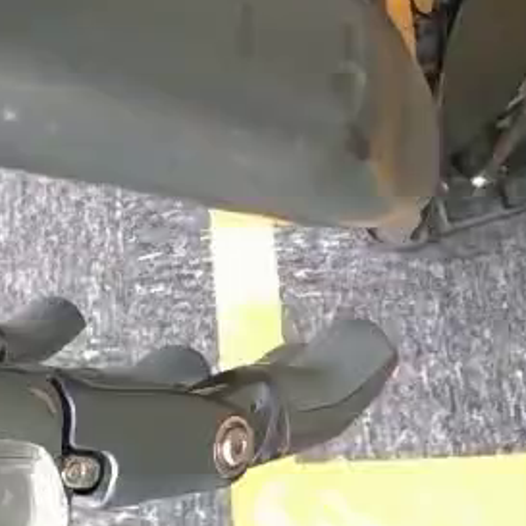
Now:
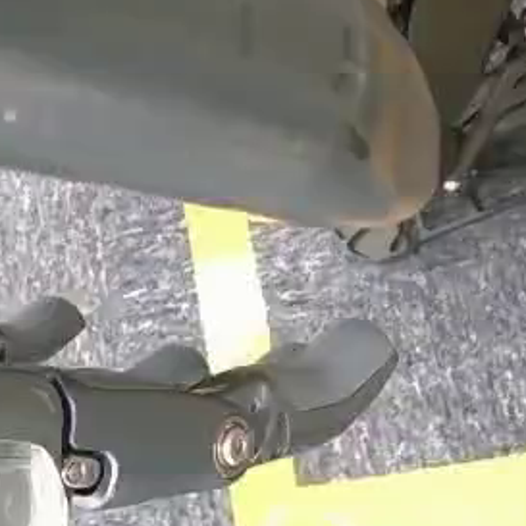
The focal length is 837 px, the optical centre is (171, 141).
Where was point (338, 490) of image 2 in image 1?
[336, 470]
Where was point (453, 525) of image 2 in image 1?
[448, 516]
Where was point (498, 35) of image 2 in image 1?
out of view
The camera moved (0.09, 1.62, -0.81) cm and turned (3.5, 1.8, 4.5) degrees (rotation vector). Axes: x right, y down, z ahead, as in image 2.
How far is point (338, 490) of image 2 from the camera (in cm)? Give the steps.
Match in image 1: (336, 470)
Lens distortion: small
Corrected for the turn = (336, 470) rotated by (-3.5, -1.8, -4.5) degrees = (341, 515)
Shift in y = 515 - 490 = 25 px
Pixels from centre = 515 - 141 = 374 px
Depth = (focal length × move down - pixels from centre × move ahead) / shift = (837 × 1.62 - 374 × (-0.81)) / 25 = (1355.94 - (-302.94)) / 25 = 1658.88 / 25 = 66.4 cm
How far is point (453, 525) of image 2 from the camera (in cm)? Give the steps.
Match in image 1: (448, 516)
Lens distortion: small
Corrected for the turn = (448, 516) rotated by (-3.5, -1.8, -4.5) degrees = (458, 552)
Shift in y = 552 - 525 = 27 px
Pixels from centre = 552 - 141 = 411 px
Depth = (focal length × move down - pixels from centre × move ahead) / shift = (837 × 1.62 - 411 × (-0.81)) / 27 = (1355.94 - (-332.91)) / 27 = 1688.85 / 27 = 62.5 cm
